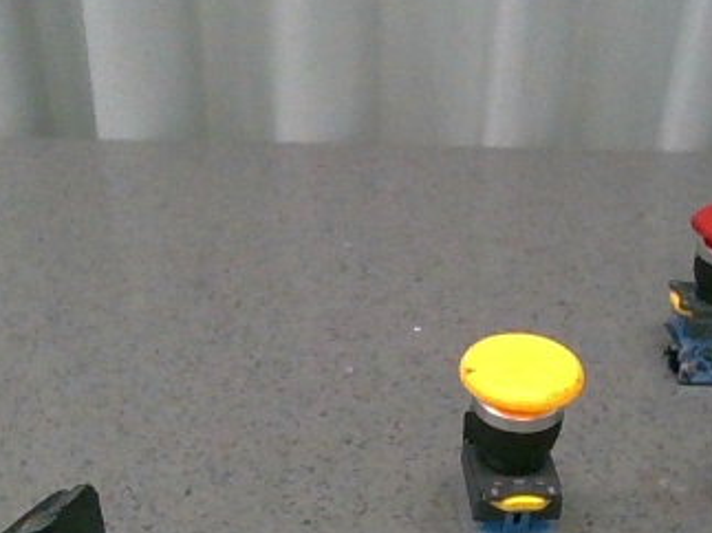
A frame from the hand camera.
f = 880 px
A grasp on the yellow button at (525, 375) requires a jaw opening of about 3.8 cm.
